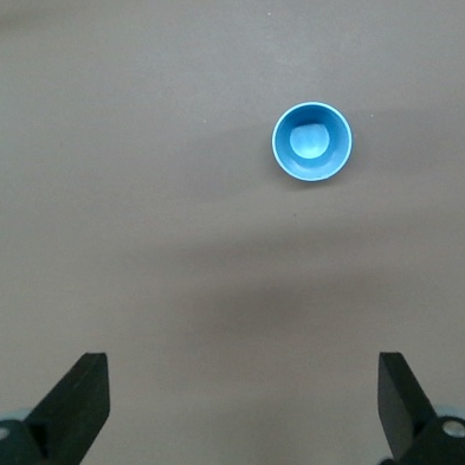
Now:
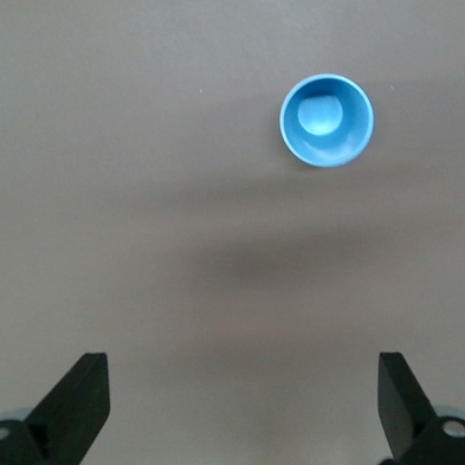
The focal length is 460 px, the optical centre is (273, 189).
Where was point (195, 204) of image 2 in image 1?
[199, 221]
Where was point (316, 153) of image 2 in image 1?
[305, 171]
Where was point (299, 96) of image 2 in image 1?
[290, 123]
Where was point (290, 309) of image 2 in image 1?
[286, 319]
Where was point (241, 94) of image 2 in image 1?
[240, 122]
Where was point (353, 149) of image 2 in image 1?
[337, 165]
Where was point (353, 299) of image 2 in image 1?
[344, 309]
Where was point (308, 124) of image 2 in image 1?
[299, 149]
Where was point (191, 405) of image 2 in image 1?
[193, 415]
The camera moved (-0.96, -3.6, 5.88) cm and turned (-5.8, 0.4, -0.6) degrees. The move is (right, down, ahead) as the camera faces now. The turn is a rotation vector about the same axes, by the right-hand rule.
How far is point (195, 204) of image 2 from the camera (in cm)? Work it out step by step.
Match in image 1: (199, 221)
Lens distortion: small
Corrected for the turn = (199, 221) rotated by (5.8, -0.4, 0.6) degrees = (196, 174)
Parallax in y = 174 - 204 = -30 px
Pixels from centre = 174 - 189 = -15 px
Depth = (focal length · move down - pixels from centre · move ahead) / parallax = (460 · (-3.6) - (-15) · 5.88) / (-30) = (-1656 - (-88.2)) / (-30) = -1567.8 / (-30) = 52.3 cm
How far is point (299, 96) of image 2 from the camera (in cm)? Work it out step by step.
Match in image 1: (290, 123)
Lens distortion: small
Corrected for the turn = (290, 123) rotated by (5.8, -0.4, 0.6) degrees = (288, 75)
Parallax in y = 75 - 96 = -21 px
Pixels from centre = 75 - 189 = -114 px
Depth = (focal length · move down - pixels from centre · move ahead) / parallax = (460 · (-3.6) - (-114) · 5.88) / (-21) = (-1656 - (-670.32)) / (-21) = -985.68 / (-21) = 46.9 cm
